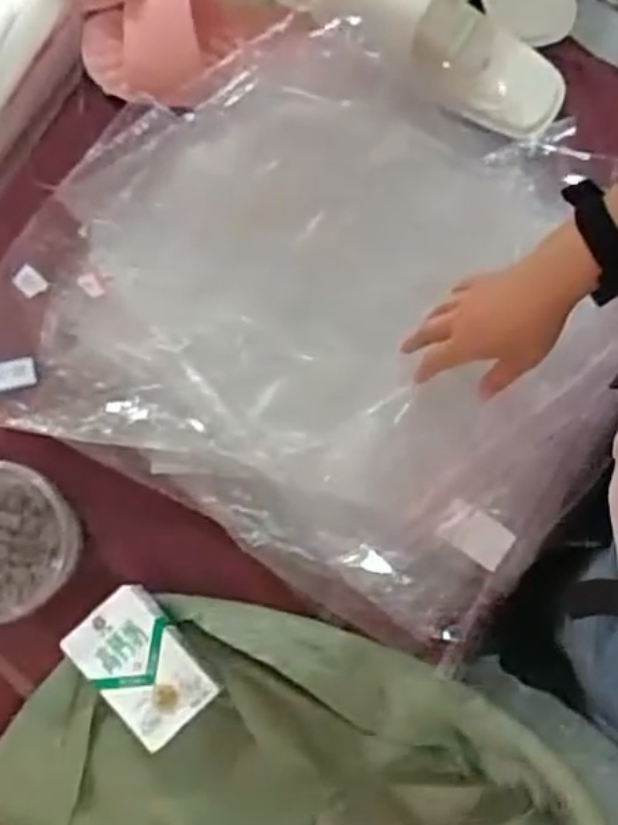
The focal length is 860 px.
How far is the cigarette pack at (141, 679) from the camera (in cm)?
65.4
